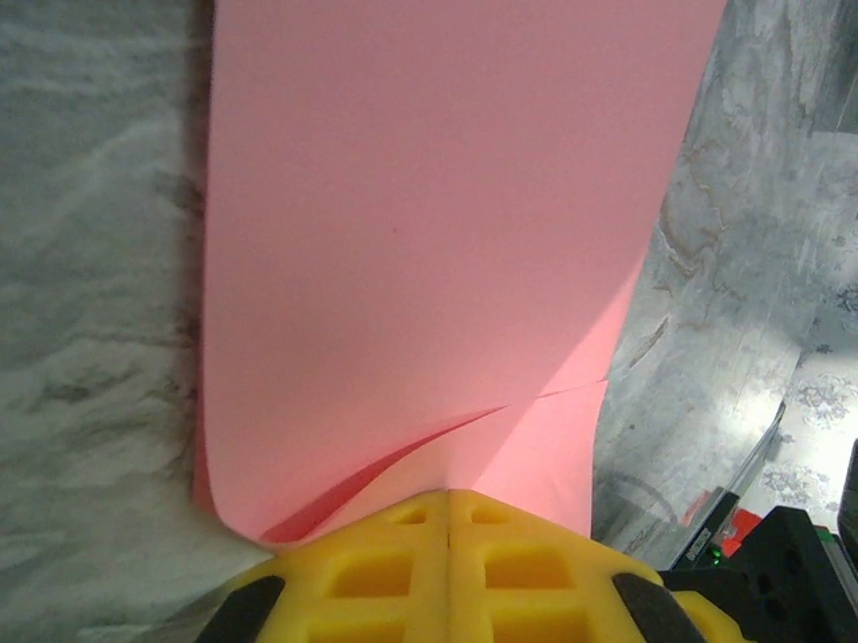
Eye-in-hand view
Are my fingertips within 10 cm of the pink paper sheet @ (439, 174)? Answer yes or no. Yes
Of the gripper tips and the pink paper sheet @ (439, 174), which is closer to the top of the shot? The pink paper sheet @ (439, 174)
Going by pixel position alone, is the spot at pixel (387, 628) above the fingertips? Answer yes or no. No
